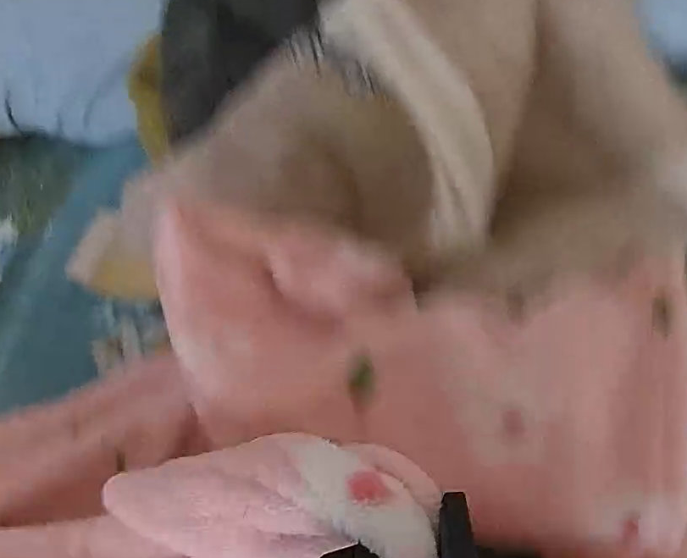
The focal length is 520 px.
<question>Estimate the camera's range to pixel (586, 186).</question>
<answer>11.9 in</answer>
<question>Do you have the beige garment in sight?</question>
<answer>Yes</answer>
<question>Please tell me the depth of pixel (617, 19) as seen from the camera.</question>
<answer>11.3 in</answer>
